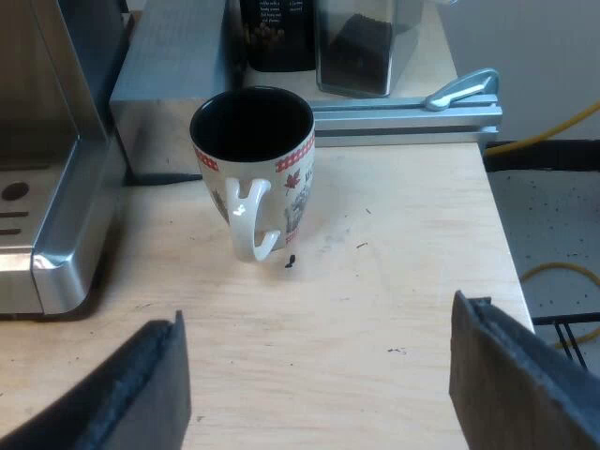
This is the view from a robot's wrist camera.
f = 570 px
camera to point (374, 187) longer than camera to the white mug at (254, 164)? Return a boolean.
true
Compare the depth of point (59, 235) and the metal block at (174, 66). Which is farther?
the metal block at (174, 66)
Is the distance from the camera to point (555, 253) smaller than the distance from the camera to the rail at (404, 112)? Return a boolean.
false
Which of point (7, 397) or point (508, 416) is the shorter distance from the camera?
point (508, 416)
